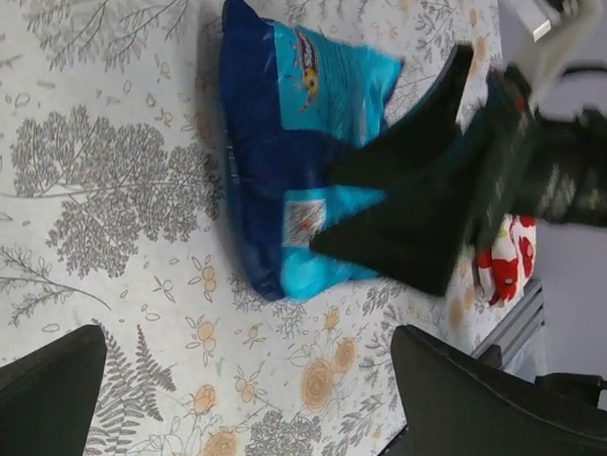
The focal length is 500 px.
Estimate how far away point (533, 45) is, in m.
0.229
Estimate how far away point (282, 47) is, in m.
0.290
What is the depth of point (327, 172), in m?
0.327
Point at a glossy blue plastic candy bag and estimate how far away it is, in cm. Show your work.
Pixel: (307, 86)
Opposite edges: (302, 299), (312, 32)
Size in pixels = sqrt((312 - 302)^2 + (299 - 32)^2) = 267 px
Physical size ≈ 16.9 cm
Depth = focal length * physical size / size in pixels = 500 * 16.9 / 267 = 31.6 cm
